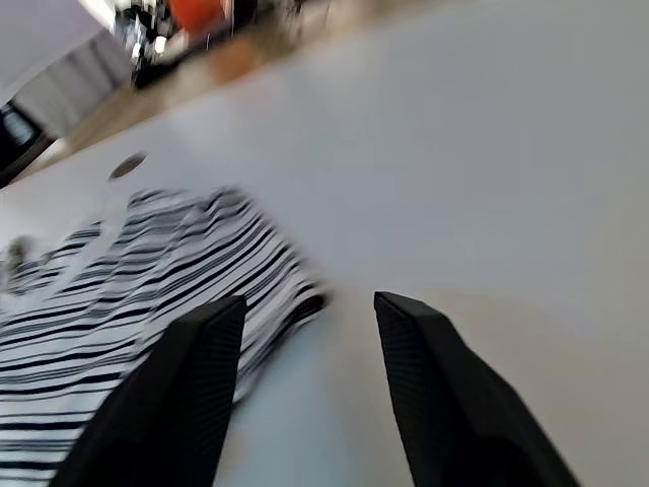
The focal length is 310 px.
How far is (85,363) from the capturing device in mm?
179

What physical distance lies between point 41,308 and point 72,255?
2.03 inches

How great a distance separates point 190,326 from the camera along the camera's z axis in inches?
2.90

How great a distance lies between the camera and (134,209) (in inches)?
10.51

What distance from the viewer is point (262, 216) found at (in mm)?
202

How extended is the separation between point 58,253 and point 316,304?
10.59 inches

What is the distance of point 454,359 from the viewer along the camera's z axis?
6.4 cm

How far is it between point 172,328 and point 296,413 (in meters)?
0.07

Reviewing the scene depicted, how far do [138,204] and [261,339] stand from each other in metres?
0.20

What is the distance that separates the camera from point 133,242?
23.1 cm

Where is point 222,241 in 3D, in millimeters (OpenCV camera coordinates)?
(-64, -15, 199)

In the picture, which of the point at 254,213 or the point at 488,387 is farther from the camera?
the point at 254,213

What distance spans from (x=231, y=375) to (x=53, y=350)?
0.18 m

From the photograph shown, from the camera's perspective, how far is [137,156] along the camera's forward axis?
38.0cm

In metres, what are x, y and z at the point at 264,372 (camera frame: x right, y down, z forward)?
(-0.025, 0.047, 0.134)

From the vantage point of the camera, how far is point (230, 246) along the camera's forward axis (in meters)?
0.19

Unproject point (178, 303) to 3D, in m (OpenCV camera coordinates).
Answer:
(-0.084, 0.023, 0.181)

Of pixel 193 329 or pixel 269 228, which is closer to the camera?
pixel 193 329

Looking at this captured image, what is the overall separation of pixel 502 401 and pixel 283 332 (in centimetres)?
9.9

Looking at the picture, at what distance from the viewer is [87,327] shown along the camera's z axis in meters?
0.20
